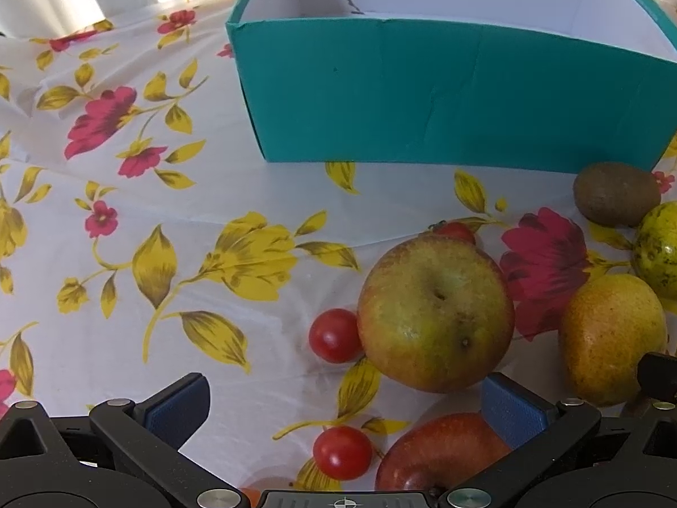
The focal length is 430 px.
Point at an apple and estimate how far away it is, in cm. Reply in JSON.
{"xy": [434, 305], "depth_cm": 16.5}
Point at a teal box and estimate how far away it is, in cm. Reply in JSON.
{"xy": [385, 38], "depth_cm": 18.1}
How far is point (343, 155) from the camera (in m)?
0.264
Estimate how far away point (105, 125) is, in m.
0.312
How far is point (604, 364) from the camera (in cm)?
16.5
